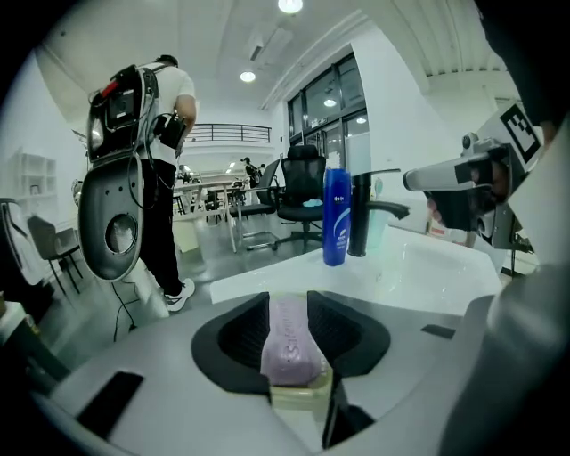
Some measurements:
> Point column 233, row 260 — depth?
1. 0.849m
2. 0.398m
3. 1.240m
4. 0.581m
3.
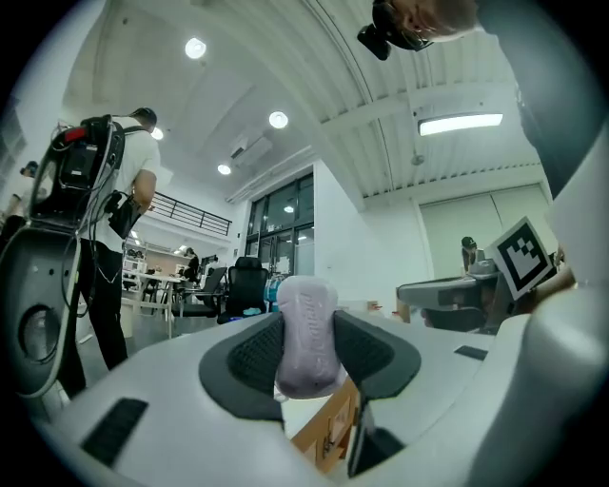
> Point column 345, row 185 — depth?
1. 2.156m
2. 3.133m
1.
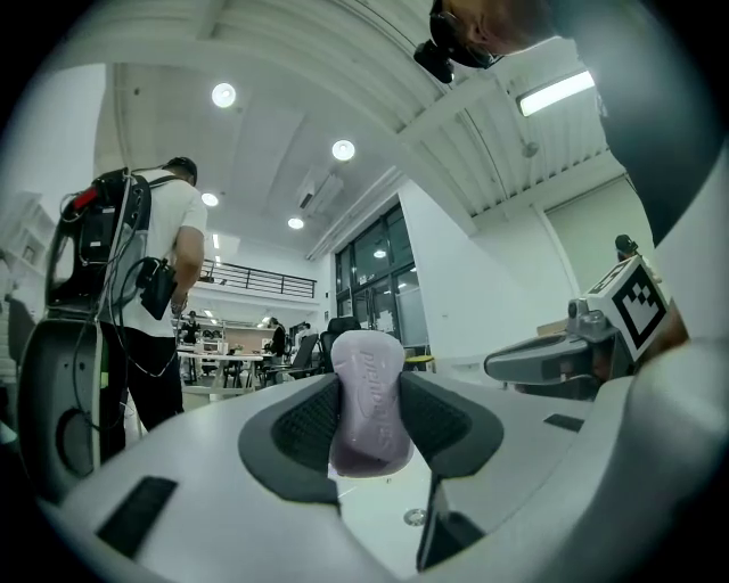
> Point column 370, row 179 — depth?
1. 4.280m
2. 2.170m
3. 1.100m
1.
